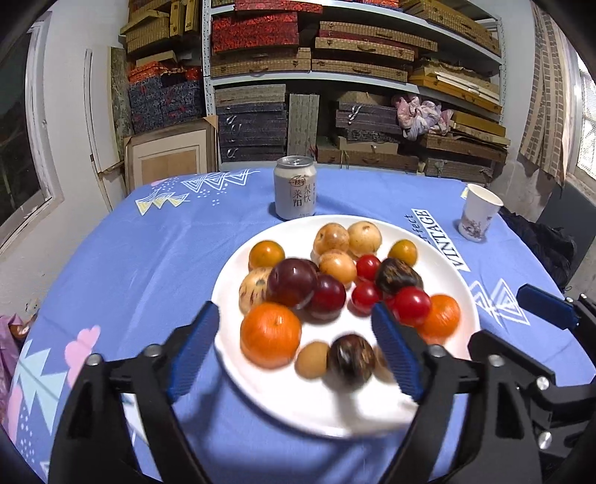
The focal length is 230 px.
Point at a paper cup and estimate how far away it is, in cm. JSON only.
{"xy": [478, 212], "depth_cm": 28.2}
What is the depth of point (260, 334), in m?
0.151
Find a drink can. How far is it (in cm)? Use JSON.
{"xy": [294, 188], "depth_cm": 32.1}
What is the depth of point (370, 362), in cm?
14.3
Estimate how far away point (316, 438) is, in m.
0.124
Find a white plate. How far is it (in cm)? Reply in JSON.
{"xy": [462, 282], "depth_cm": 19.7}
